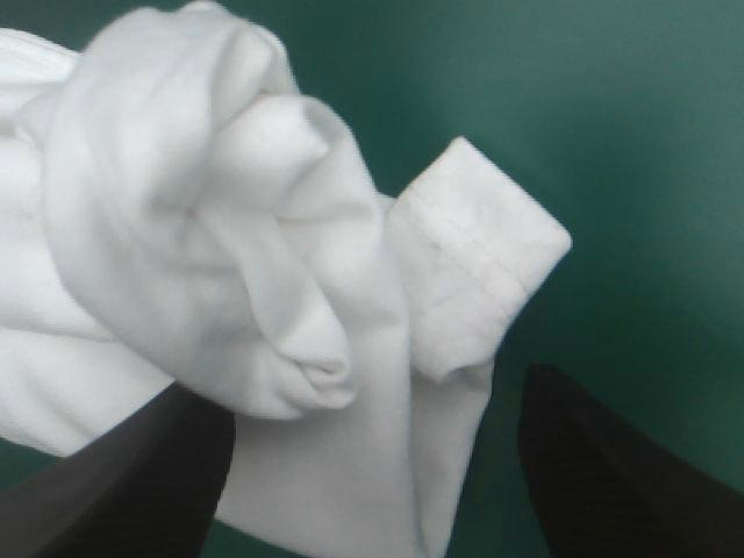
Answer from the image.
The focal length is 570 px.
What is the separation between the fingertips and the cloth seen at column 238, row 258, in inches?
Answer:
1.8 in
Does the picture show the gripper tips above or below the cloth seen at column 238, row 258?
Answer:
below
